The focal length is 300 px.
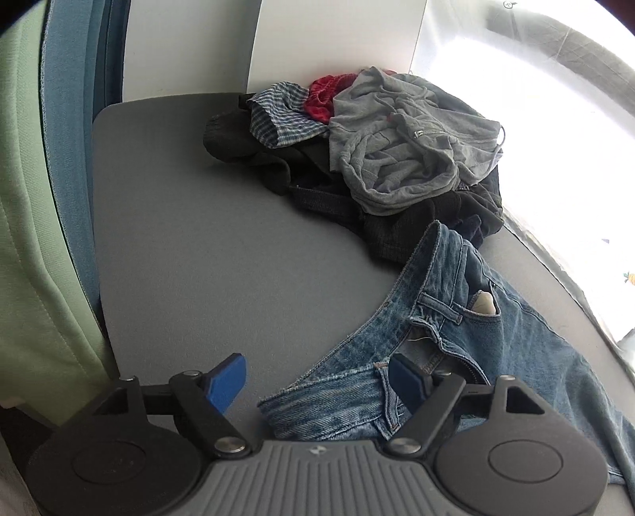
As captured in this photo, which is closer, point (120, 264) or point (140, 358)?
point (140, 358)

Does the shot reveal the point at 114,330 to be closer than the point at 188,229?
Yes

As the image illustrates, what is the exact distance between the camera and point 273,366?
0.24 m

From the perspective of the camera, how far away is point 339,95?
0.41 metres

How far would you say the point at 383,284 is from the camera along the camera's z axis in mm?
342

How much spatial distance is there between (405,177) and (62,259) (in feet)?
1.34

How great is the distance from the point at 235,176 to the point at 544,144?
671 millimetres

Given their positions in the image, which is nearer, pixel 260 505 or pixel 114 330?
pixel 260 505

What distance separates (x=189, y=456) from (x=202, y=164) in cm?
47.0

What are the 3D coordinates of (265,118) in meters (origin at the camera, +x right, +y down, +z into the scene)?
(-0.070, -0.233, 0.354)

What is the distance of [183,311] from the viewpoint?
0.25 metres

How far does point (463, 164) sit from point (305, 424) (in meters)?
0.39

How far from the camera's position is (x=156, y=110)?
1.348 feet

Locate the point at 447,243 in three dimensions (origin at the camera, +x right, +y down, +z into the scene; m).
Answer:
(0.154, -0.053, 0.322)

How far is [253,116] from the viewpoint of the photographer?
1.192 feet

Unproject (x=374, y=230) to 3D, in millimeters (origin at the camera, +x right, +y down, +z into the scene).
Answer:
(74, -75, 369)

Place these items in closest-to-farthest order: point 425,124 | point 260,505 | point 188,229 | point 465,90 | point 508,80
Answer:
point 260,505 → point 188,229 → point 425,124 → point 508,80 → point 465,90

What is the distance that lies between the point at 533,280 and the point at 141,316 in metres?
0.64

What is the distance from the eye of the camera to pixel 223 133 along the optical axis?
0.38 metres

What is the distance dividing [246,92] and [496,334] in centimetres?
50.0

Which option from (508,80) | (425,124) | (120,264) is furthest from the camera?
(508,80)

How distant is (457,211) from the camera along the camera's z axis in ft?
1.21

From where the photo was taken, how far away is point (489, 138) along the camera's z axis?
432mm
